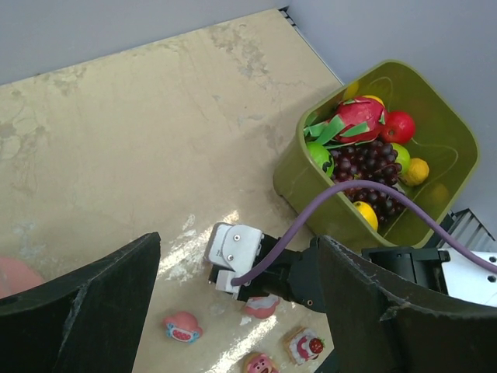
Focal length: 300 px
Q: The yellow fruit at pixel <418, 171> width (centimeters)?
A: Best guess: 4.1cm.
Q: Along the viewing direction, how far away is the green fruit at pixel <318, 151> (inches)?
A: Roughly 19.9in.
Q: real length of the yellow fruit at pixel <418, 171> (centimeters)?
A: Estimated 6.2cm.
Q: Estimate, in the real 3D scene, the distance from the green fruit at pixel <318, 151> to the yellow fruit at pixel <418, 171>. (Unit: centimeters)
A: Approximately 29.2cm.
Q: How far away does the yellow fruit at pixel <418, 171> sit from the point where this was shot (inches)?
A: That's 25.8in.
